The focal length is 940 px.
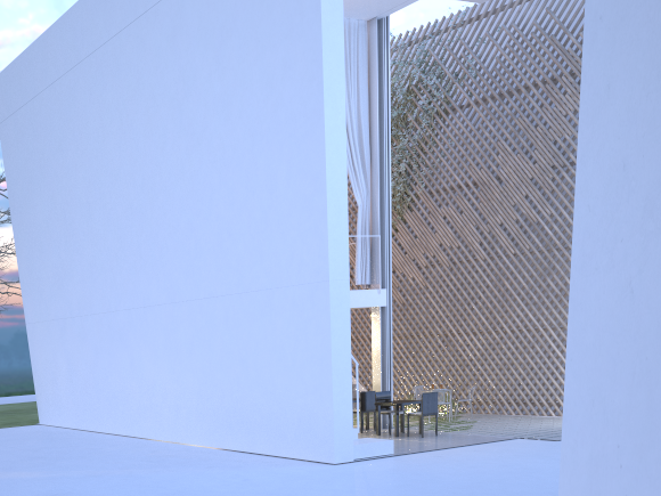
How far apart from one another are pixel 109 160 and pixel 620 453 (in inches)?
353

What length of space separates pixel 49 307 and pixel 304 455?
6.23m

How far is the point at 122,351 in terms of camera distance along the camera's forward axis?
1129 cm

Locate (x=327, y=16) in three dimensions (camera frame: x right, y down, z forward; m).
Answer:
(-0.04, -1.47, 8.06)

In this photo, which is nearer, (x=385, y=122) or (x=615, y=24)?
(x=615, y=24)

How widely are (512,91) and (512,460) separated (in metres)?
5.15

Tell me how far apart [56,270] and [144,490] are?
6.51 meters

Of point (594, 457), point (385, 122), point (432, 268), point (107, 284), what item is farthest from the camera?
point (432, 268)

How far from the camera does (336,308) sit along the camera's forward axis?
7.92 m

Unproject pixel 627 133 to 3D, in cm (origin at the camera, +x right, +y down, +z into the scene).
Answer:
(84, -28, 318)

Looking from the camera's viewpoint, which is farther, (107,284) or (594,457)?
(107,284)

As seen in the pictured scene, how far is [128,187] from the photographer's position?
1092cm

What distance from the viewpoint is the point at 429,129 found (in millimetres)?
12613

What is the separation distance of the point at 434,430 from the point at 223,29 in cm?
397

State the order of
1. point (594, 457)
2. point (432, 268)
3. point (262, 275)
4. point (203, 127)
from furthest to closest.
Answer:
point (432, 268) > point (203, 127) > point (262, 275) > point (594, 457)

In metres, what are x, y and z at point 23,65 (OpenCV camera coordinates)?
(-3.73, -2.04, 13.28)

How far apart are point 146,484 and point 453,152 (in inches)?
249

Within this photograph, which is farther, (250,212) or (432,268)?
(432,268)

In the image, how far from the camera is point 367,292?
1045 cm

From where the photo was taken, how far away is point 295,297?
8.28m

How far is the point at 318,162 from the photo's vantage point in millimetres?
8034

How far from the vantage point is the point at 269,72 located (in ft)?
28.2

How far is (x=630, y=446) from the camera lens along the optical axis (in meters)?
3.04
